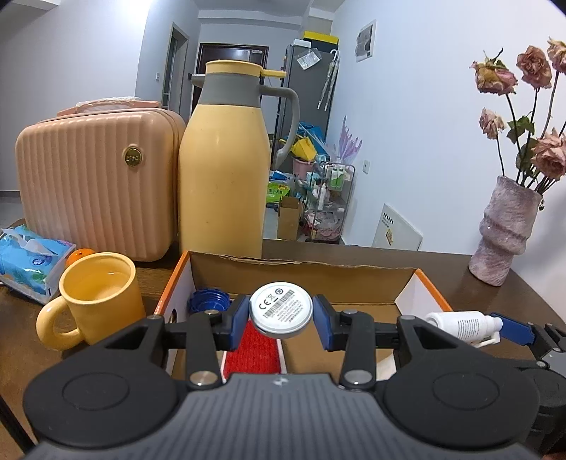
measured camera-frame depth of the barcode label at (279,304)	14 cm
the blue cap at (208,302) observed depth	31 cm
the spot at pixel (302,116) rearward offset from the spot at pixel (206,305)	238 cm
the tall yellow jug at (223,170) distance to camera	33 cm
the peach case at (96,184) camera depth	31 cm
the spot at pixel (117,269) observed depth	28 cm
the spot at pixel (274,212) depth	265 cm
